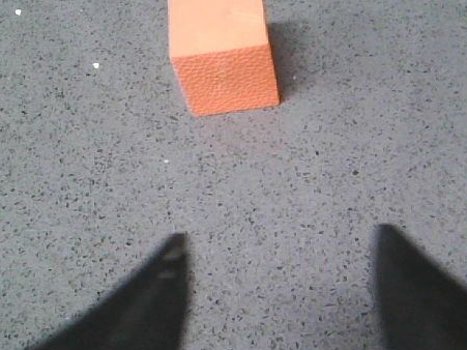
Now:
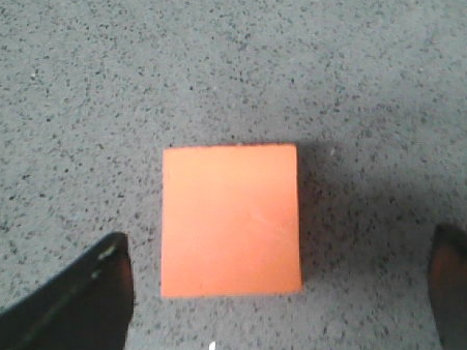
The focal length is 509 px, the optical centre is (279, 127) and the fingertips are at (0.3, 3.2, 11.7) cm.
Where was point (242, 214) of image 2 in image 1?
[224, 11]
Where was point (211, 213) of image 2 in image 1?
[202, 13]
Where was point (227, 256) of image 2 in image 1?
[214, 32]
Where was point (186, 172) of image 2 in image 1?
out of view
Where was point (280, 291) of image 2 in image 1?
[253, 45]
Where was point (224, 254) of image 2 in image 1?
[212, 31]
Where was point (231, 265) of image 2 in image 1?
[217, 36]
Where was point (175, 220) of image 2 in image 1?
[177, 18]
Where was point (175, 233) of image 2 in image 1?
[178, 24]
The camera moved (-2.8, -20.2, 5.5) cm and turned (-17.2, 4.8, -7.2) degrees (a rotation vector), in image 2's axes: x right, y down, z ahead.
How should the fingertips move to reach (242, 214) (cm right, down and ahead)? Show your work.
Match in image 1: (224, 11)
Lens distortion: small
Without the rotation = (224, 11) rotated by (17.2, -4.8, 7.2) degrees = (198, -180)
Parallax in y = -180 - 214 = -394 px
Pixels from centre = -180 - 127 = -307 px
Depth = (focal length * move down - pixels from centre * move ahead) / parallax = (509 * (-20.2) - (-307) * 5.5) / (-394) = (-10281.8 - (-1688.5)) / (-394) = -8593.3 / (-394) = 21.8 cm
Right of the camera = (x - centre x) * depth / focal length = (242 - 279) * 21.8 / 509 = -1.6 cm
Down from the camera = (y - centre y) * depth / focal length = (214 - 127) * 21.8 / 509 = 3.7 cm
Offset = (right, down, depth) - fingertips = (-1.6, 3.7, 21.8) - (0.3, 3.2, 11.7) = (-1.9, 0.5, 10.1) cm
Between the fingers? no
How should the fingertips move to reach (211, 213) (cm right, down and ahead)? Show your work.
Match in image 1: (202, 13)
Lens distortion: small
Without the rotation = (202, 13) rotated by (17.2, -4.8, 7.2) degrees = (172, -182)
Parallax in y = -182 - 213 = -395 px
Pixels from centre = -182 - 127 = -309 px
Depth = (focal length * move down - pixels from centre * move ahead) / parallax = (509 * (-20.2) - (-309) * 5.5) / (-395) = (-10281.8 - (-1699.5)) / (-395) = -8582.3 / (-395) = 21.7 cm
Right of the camera = (x - centre x) * depth / focal length = (211 - 279) * 21.7 / 509 = -2.9 cm
Down from the camera = (y - centre y) * depth / focal length = (213 - 127) * 21.7 / 509 = 3.7 cm
Offset = (right, down, depth) - fingertips = (-2.9, 3.7, 21.7) - (0.3, 3.2, 11.7) = (-3.2, 0.5, 10.0) cm
Between the fingers? no
